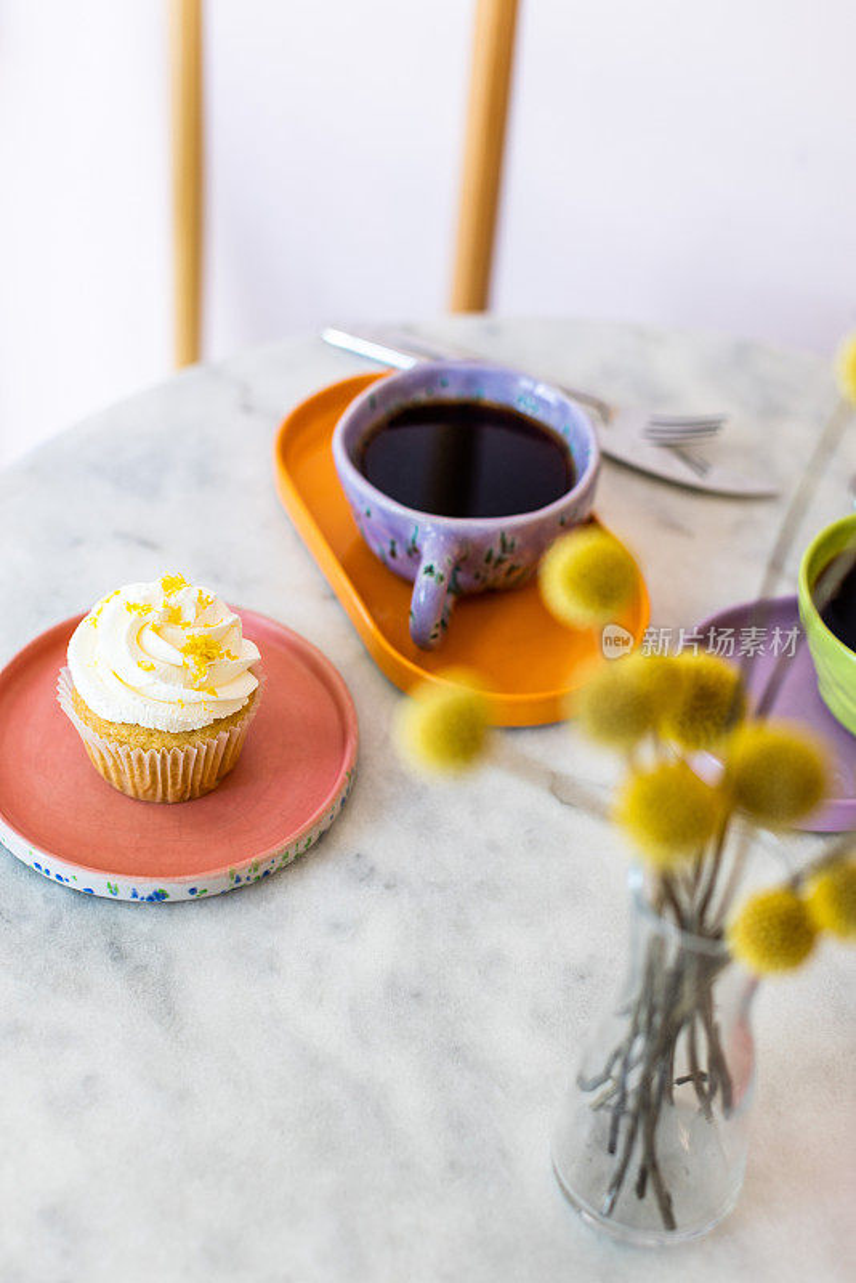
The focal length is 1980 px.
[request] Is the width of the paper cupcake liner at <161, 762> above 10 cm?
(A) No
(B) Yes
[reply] (A) No
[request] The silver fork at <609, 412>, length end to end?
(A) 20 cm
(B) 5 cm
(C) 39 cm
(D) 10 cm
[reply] (A) 20 cm
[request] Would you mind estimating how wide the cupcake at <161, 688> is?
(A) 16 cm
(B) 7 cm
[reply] (B) 7 cm
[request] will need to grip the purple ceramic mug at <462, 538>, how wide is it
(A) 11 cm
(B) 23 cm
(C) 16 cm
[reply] (A) 11 cm
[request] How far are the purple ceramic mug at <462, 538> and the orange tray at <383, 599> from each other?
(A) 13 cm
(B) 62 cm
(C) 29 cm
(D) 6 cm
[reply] (D) 6 cm
